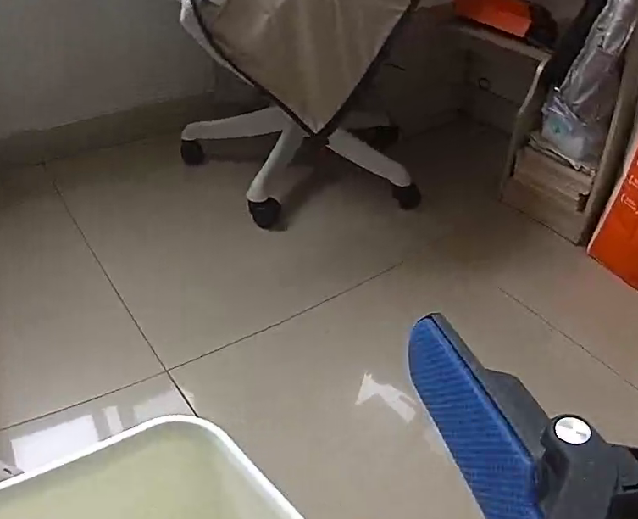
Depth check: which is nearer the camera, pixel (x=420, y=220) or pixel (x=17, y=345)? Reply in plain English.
Closer: pixel (x=17, y=345)
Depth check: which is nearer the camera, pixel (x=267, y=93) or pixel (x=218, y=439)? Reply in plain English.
Closer: pixel (x=218, y=439)
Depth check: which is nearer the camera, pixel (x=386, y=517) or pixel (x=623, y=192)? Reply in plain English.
Closer: pixel (x=386, y=517)
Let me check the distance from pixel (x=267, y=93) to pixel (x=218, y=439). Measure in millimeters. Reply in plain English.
That's roughly 582 mm.
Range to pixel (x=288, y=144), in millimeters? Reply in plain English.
Around 1108 mm.
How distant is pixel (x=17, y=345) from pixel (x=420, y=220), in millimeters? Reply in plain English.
~823 mm
